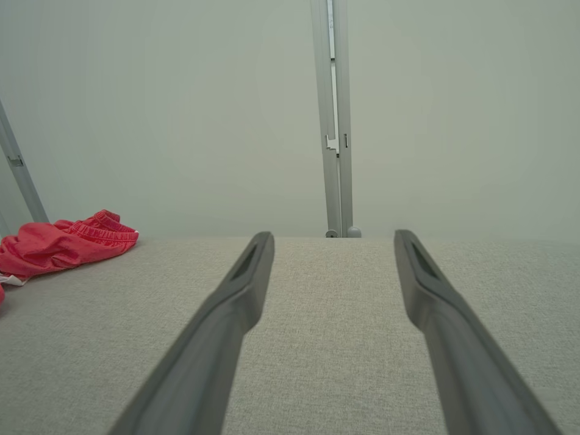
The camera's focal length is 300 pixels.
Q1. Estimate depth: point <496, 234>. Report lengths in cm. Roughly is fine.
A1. 75

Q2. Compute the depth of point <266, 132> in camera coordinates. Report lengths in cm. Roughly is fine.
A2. 80

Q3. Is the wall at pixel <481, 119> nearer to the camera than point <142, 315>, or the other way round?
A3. point <142, 315>

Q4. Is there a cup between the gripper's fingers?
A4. No, there isn't.

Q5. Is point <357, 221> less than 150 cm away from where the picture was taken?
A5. Yes

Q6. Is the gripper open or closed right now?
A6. The gripper is open, with a clear gap between its two fingers.

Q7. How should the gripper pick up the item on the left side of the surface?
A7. Pinch a raised fold of the soft red fabric and lift it slowly so that it doesn't slip out.

